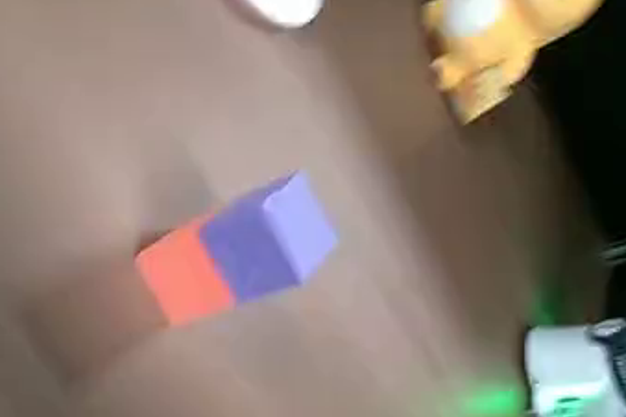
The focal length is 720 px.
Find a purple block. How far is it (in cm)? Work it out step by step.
Location: (272, 237)
Edge pixels: (218, 268), (323, 213)
Apparent size = √((323 - 218)² + (268 - 213)²) = 119 px
Real size ≈ 8.2 cm
Depth = focal length × real size / apparent size = 720 × 8.2 / 119 = 49.6 cm
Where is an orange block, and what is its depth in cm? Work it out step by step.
Location: (178, 266)
Edge pixels: (168, 234), (199, 319)
Apparent size = √((199 - 168)² + (319 - 234)²) = 90 px
Real size ≈ 6.6 cm
Depth = focal length × real size / apparent size = 720 × 6.6 / 90 = 52.8 cm
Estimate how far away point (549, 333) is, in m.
1.064
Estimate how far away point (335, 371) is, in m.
0.692
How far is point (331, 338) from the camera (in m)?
0.699
